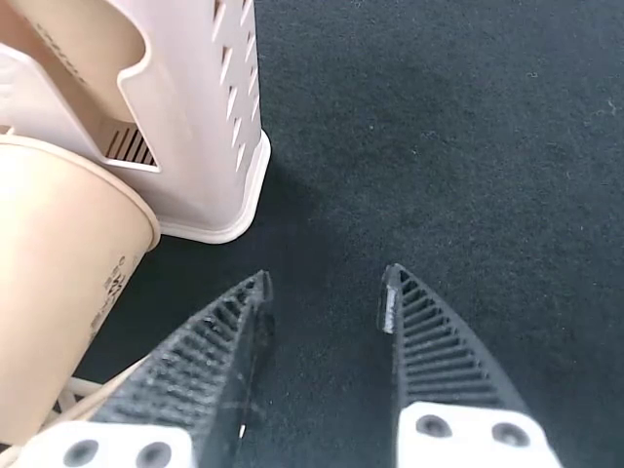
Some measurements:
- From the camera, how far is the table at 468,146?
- 23.1 cm.
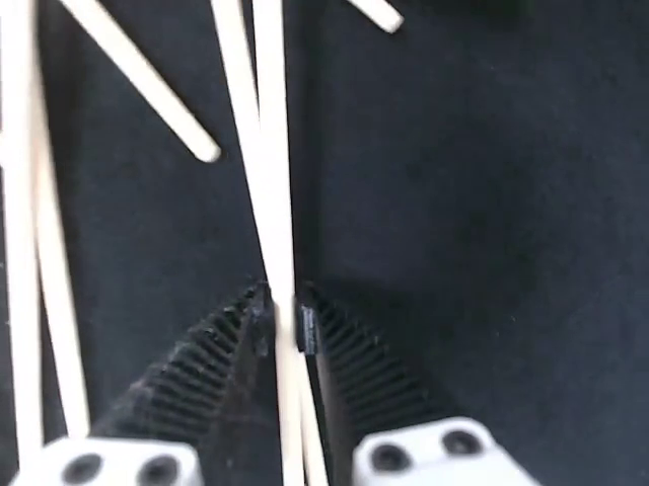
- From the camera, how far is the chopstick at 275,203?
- 12.4 cm.
